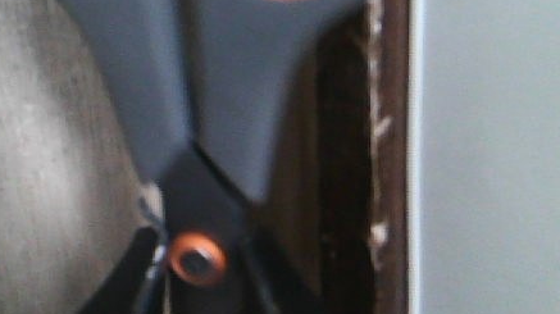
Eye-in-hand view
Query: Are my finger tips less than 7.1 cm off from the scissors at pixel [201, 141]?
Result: Yep.
